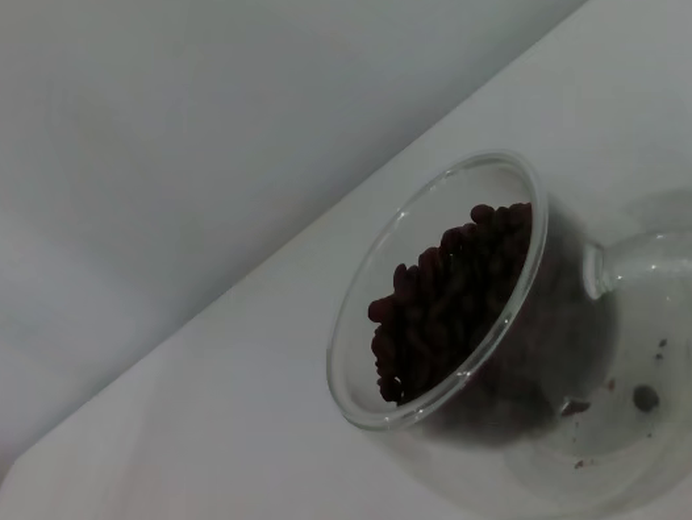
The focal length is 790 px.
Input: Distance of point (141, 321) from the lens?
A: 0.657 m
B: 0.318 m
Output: A
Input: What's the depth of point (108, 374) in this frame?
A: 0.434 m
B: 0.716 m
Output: B
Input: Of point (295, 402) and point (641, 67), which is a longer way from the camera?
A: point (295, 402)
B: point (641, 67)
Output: A
